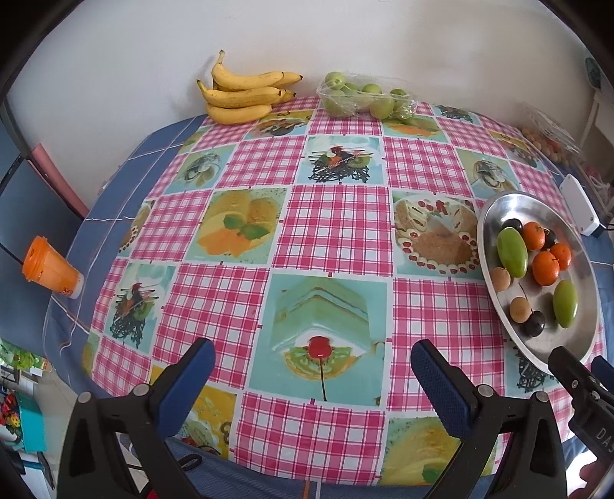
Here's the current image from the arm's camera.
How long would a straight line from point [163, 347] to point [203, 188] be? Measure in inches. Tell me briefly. That's roughly 9.2 inches.
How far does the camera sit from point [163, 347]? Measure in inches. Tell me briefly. Somewhere near 8.2 inches.
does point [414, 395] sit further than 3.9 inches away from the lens yes
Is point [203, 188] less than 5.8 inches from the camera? no
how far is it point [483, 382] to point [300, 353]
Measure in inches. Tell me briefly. Around 6.8 inches, point to point.
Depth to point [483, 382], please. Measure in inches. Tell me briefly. About 6.0 inches from the camera.
